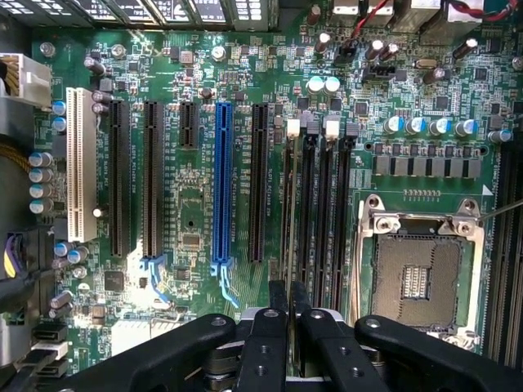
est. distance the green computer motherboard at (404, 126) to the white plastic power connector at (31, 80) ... 0.204 m
